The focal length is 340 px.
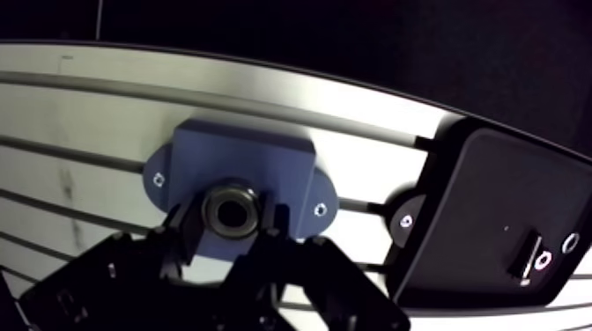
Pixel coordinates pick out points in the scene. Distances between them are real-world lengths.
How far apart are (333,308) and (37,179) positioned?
9.07 inches

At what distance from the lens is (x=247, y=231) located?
0.578ft

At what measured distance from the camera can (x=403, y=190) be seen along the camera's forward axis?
0.211 meters

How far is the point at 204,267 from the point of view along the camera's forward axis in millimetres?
235

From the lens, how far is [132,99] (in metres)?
0.181

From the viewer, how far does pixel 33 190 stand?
0.676 feet

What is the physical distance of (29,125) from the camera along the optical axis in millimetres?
183

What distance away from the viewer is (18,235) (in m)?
0.225

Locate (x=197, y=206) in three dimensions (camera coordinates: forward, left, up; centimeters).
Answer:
(16.8, 4.8, -1.6)

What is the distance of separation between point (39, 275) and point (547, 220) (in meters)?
0.462

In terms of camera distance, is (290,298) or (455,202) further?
(290,298)

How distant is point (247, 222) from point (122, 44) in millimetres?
126

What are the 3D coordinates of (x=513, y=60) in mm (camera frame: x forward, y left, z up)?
(174, -142, 74)

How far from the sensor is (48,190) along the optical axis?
0.206 m

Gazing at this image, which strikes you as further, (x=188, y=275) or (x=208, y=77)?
(x=188, y=275)

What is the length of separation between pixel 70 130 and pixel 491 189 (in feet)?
0.954

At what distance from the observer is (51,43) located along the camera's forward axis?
0.162m

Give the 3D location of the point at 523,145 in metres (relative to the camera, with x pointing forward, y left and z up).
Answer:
(0.184, -0.153, 0.019)

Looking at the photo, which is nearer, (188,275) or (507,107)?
(507,107)

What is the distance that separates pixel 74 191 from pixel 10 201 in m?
0.082

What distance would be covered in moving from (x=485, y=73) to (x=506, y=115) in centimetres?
3.5
